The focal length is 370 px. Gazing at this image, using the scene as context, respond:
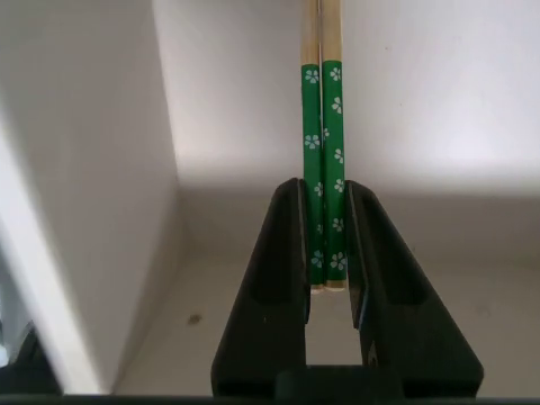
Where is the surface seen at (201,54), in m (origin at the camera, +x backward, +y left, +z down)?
(-0.230, 0.042, -0.092)

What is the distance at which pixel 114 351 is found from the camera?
182mm

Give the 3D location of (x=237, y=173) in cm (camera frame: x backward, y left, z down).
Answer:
(-26.6, 2.2, -2.1)

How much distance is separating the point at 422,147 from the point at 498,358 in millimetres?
133

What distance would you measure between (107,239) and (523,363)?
220mm

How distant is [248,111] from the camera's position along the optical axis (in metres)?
0.244

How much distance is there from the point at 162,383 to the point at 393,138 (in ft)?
0.641

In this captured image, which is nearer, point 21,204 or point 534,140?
point 21,204

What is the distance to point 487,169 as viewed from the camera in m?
0.241

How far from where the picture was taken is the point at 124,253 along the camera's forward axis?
7.61 inches

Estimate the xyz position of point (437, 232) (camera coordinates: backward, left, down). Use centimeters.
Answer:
(-26.9, -12.7, 2.3)

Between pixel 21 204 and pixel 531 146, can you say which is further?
pixel 531 146

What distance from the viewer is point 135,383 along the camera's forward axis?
184 mm

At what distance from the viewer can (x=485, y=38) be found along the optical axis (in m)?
0.202

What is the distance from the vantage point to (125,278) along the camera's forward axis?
194mm

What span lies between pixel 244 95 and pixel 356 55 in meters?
0.074

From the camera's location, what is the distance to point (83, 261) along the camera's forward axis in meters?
0.160

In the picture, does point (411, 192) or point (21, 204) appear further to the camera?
point (411, 192)

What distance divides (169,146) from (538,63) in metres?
0.234

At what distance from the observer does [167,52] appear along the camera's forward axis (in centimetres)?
23.2

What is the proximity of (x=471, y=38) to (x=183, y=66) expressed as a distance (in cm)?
17.4
